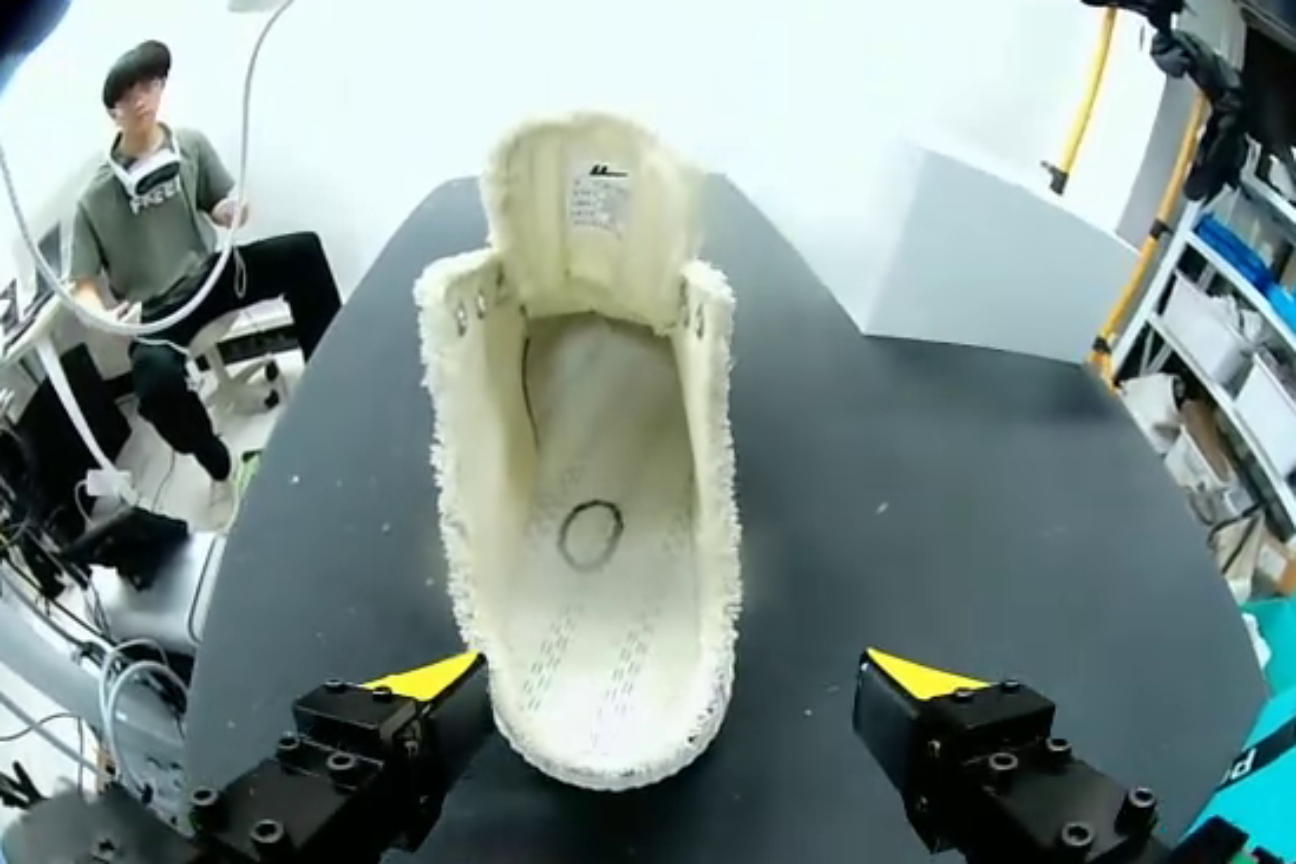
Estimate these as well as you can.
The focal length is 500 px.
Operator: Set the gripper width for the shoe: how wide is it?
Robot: approx. 0.079 meters
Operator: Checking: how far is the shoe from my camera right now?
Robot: approx. 0.195 meters
